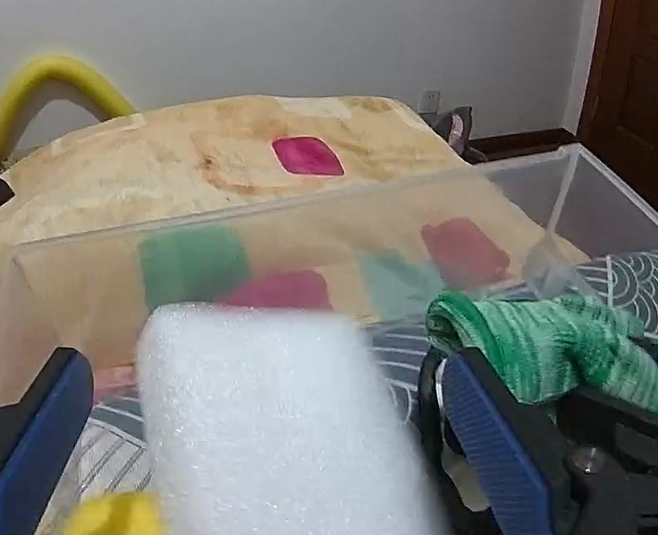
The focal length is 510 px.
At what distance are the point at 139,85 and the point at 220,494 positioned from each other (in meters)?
1.399

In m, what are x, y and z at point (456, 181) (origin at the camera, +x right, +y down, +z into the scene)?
(0.054, -0.035, 0.207)

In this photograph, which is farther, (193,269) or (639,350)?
(193,269)

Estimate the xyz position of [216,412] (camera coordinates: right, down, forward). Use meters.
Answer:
(-0.031, 0.041, 0.138)

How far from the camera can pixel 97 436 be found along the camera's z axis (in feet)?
0.611

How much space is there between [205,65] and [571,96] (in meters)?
1.701

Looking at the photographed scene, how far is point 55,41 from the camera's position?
3.647 ft

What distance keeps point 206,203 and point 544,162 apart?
40.4cm

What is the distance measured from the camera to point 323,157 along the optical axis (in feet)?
2.316

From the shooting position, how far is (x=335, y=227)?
7.85 inches

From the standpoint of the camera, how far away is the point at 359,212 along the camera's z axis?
7.85 inches

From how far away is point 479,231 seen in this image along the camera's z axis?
0.228m

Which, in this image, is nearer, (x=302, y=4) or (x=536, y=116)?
(x=302, y=4)

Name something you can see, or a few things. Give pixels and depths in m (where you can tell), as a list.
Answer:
- white foam block [301, 488]: 0.129 m
- yellow-orange blanket [235, 149]: 0.671 m
- glove [541, 339]: 0.158 m
- clear plastic bin [259, 215]

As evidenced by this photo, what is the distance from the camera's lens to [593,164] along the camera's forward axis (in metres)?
0.209

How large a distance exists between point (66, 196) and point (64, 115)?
93.4 centimetres

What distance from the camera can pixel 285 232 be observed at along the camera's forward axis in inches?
7.61

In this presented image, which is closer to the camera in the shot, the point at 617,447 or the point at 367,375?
the point at 617,447
